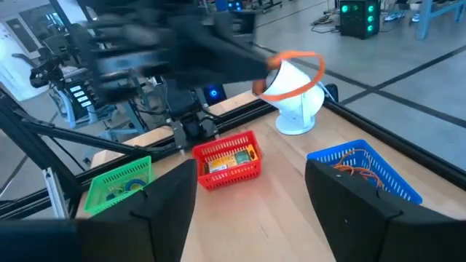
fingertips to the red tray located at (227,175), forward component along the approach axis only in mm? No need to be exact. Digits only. 340
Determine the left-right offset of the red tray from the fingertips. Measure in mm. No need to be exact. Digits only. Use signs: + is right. -21
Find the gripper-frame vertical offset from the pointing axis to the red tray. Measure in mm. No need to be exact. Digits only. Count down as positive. 211
